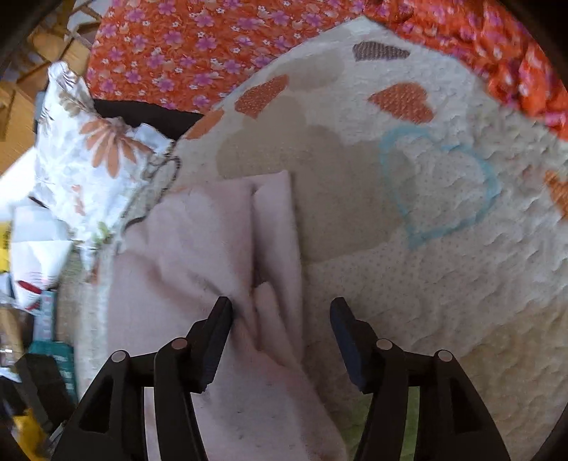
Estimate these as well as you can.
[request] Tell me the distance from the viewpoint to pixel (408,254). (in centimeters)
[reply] 10.7 centimeters.
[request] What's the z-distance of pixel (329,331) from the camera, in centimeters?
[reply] 11.6 centimeters.
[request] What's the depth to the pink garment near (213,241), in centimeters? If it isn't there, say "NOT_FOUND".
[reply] 14.0 centimeters.
